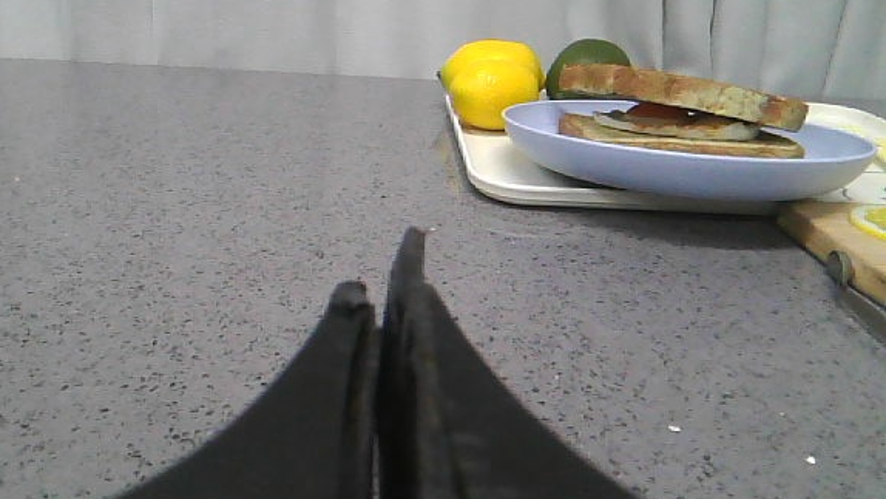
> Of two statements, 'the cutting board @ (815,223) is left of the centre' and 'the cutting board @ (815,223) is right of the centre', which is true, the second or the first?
The second
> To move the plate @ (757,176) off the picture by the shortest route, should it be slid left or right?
Right
